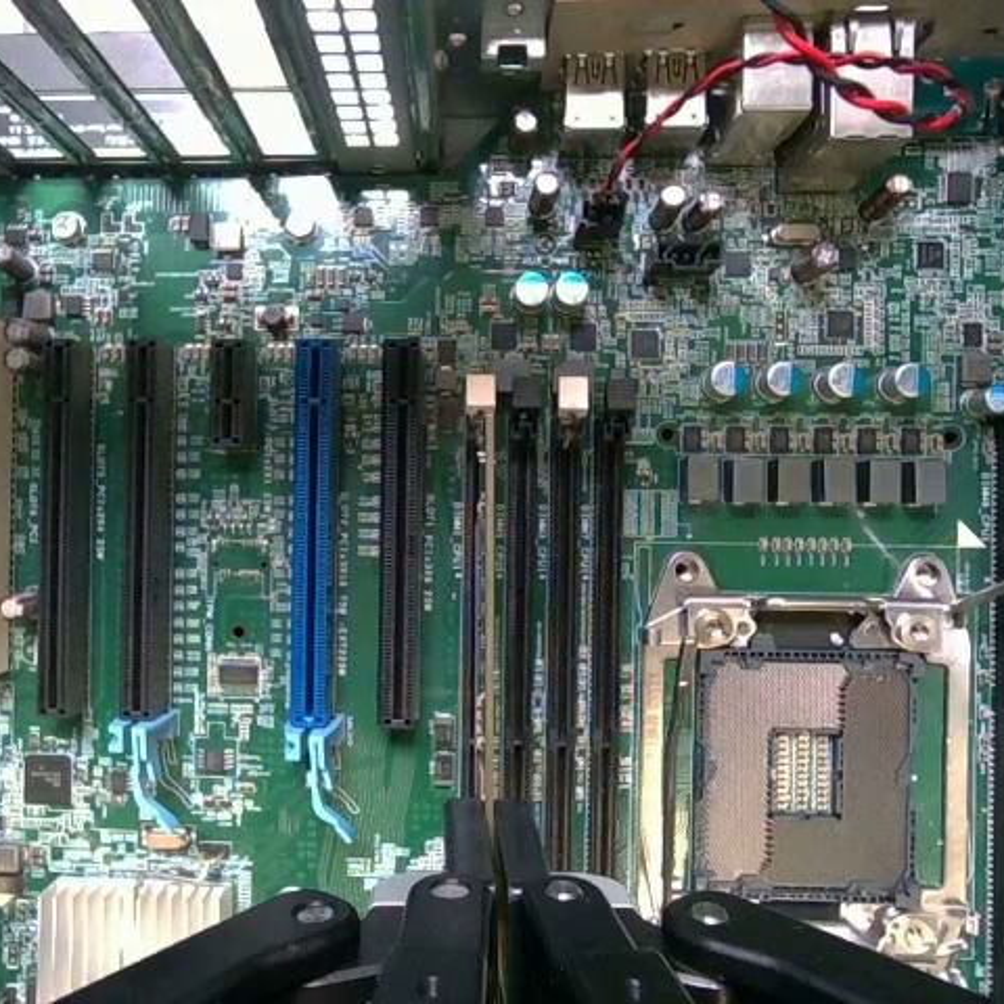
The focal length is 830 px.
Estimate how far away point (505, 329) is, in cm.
19.9
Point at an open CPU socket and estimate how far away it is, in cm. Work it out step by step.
Position in the image: (812, 764)
Edges: (642, 753), (966, 761)
Size in the image = sqrt((966 - 642)^2 + (761 - 753)^2) = 324 px
Physical size: about 7.6 cm
Distance from the camera = focal length * physical size / size in the image = 830 * 7.6 / 324 = 19.5 cm
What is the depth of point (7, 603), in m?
0.193
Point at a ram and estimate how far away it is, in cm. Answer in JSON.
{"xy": [482, 607], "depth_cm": 19.6}
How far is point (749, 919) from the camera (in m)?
0.091
